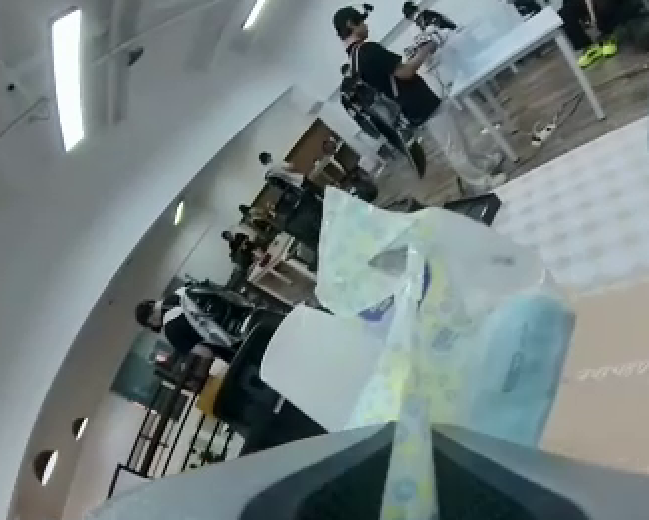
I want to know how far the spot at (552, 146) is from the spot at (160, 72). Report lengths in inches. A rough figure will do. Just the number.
184

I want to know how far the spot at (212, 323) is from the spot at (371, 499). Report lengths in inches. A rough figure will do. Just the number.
74

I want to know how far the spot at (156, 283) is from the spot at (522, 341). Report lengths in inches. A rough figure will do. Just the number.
193

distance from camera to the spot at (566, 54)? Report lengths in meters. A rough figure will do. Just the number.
1.36

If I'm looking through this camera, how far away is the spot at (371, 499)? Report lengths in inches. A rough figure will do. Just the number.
3

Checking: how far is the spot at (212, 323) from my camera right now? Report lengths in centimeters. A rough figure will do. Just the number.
180

